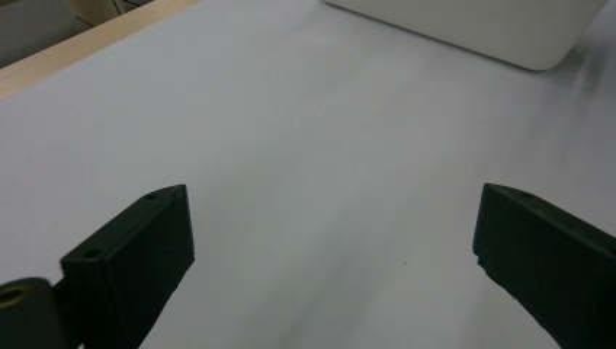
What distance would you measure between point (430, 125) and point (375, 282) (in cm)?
14.2

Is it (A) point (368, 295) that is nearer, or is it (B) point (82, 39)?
(A) point (368, 295)

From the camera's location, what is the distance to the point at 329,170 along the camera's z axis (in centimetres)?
22.9

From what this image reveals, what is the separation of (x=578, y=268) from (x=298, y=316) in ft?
0.44

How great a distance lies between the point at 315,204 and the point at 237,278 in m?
0.07

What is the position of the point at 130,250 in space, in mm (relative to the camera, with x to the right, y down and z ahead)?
(-36, 15, 63)

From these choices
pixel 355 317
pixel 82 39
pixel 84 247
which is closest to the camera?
pixel 84 247

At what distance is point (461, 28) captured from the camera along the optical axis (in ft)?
0.98

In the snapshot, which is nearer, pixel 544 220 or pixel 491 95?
pixel 544 220

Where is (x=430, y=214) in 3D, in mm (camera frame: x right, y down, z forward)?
(80, 26, 207)

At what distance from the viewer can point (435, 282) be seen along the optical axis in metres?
0.18

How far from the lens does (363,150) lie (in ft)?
0.79

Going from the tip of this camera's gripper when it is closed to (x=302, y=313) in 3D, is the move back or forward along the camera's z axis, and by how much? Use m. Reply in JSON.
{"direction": "forward", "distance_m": 0.056}

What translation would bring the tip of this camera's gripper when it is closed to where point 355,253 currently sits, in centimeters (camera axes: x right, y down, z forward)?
(1.9, 4.0, 7.7)

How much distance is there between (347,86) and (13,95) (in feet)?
0.98

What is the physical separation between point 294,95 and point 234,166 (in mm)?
91

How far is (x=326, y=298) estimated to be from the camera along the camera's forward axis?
6.85 inches

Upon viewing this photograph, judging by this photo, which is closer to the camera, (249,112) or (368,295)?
(368,295)

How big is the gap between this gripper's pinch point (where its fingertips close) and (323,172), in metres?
0.12

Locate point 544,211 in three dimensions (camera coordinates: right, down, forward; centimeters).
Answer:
(5.6, 0.9, 7.4)

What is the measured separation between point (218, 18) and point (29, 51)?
1.69 m

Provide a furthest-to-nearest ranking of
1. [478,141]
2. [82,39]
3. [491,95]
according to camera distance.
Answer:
[82,39] → [491,95] → [478,141]

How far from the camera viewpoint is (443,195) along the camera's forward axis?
215 millimetres

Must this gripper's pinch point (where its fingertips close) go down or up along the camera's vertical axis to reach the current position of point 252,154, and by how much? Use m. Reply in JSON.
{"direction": "up", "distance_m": 0.022}

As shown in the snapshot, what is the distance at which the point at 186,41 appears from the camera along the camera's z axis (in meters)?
0.34

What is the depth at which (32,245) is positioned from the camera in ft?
0.63

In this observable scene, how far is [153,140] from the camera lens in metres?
0.25
